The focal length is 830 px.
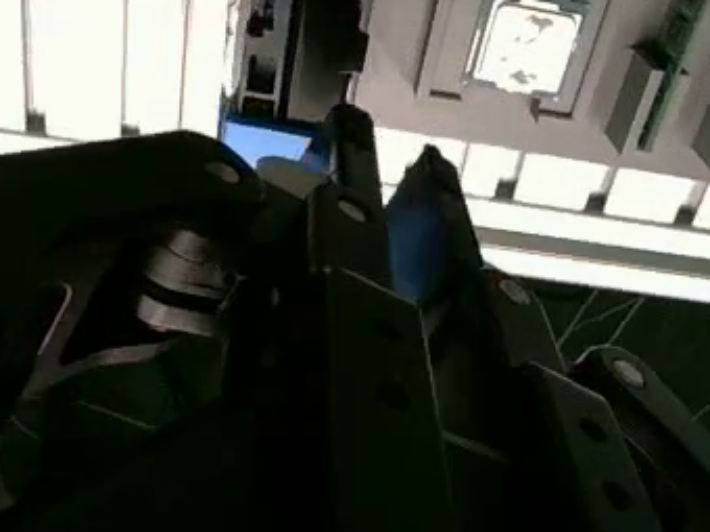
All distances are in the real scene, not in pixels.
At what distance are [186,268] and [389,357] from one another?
32mm

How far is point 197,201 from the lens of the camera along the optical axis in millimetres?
104

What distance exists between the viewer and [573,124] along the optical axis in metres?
0.321

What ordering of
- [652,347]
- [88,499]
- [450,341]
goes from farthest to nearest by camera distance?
[652,347]
[450,341]
[88,499]

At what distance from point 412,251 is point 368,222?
21mm

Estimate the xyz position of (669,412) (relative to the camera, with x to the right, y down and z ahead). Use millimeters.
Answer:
(43, 20, 116)

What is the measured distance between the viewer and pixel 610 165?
1.096ft

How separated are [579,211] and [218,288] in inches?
10.70

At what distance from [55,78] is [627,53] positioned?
22.1cm

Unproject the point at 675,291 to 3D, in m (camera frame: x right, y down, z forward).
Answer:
(0.143, 0.011, 0.376)

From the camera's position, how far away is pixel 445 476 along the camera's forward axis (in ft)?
0.259

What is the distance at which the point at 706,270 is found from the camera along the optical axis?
1.218 ft

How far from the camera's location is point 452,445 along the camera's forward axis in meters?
0.095

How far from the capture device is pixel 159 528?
6.9cm

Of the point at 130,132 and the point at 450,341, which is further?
the point at 130,132

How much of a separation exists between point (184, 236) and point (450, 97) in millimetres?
219

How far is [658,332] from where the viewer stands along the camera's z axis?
1437 mm

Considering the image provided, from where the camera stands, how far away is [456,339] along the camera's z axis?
4.70 inches

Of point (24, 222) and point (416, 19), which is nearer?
point (24, 222)

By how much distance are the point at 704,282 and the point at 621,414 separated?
11.12 inches

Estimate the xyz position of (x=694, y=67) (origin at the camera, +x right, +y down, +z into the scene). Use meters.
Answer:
(0.127, -0.074, 0.311)

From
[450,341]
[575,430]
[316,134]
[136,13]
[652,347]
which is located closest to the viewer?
[575,430]

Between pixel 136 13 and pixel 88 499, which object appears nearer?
pixel 88 499
